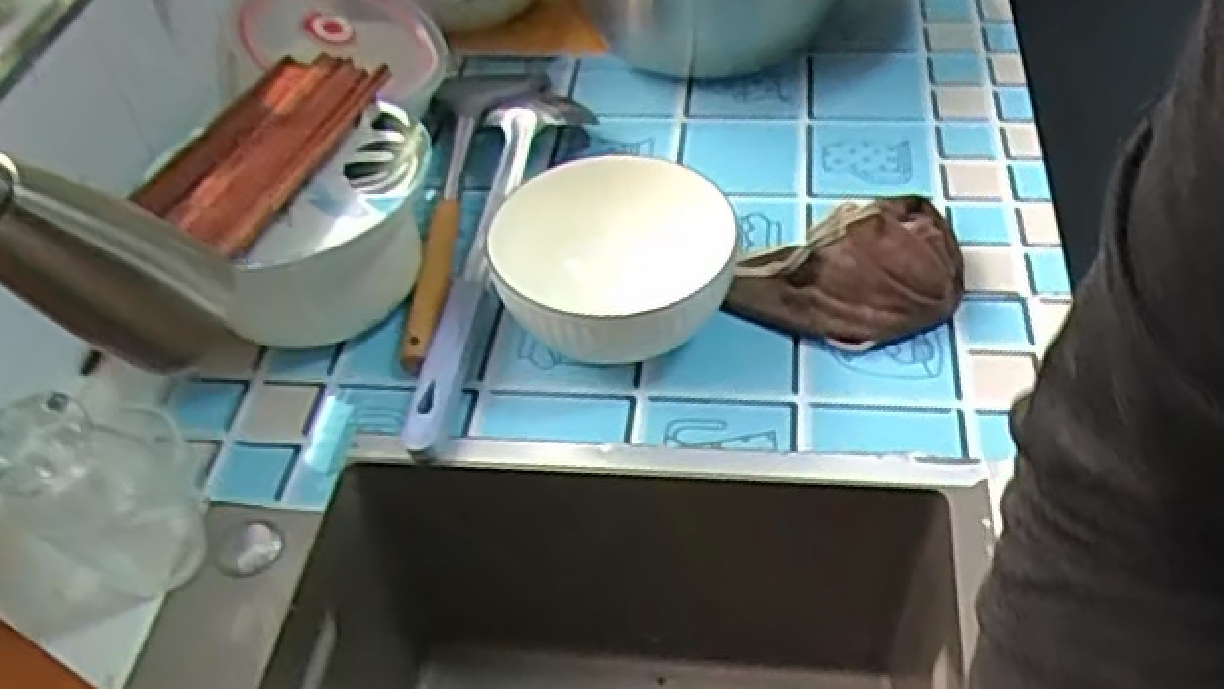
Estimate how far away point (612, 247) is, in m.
0.631
